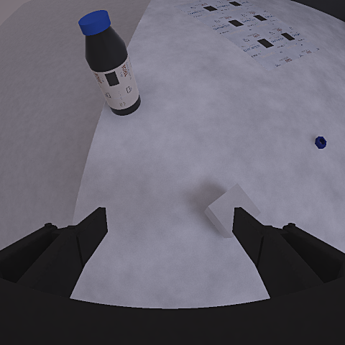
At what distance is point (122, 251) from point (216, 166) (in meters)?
0.149

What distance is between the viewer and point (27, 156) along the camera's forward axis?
4.138ft

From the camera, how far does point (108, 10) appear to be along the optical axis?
1927 millimetres

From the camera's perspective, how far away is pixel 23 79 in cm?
158.7

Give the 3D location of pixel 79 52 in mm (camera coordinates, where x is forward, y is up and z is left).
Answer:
(1622, 1186, 910)

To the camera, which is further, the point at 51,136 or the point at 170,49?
the point at 51,136

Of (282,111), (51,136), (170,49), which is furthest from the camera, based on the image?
(51,136)

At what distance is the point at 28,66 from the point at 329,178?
103.60 inches

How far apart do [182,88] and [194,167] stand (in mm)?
126

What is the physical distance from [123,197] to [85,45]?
0.176 metres

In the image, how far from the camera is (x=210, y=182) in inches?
9.21

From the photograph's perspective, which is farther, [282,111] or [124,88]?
[282,111]

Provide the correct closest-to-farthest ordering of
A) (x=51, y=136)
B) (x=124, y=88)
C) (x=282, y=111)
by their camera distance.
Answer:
(x=124, y=88) < (x=282, y=111) < (x=51, y=136)

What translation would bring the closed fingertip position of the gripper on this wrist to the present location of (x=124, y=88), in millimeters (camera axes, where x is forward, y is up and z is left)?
(83, 136, 55)

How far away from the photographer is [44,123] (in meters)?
1.347

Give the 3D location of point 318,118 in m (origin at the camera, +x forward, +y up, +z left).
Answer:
(0.258, 0.085, -0.234)

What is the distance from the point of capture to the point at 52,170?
1.208 meters

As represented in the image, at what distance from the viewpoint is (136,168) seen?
0.801 ft

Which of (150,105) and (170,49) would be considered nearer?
(150,105)

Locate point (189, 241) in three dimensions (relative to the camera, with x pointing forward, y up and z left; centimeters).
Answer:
(21.3, -7.5, -1.9)

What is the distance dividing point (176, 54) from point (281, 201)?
0.285 metres

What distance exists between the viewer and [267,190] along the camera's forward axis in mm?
227

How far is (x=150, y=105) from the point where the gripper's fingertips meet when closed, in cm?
18.8

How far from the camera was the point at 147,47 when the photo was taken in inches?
12.69

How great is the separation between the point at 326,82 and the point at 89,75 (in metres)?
1.686

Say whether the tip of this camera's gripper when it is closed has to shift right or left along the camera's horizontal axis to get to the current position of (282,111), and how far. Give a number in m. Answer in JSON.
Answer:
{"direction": "right", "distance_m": 0.165}
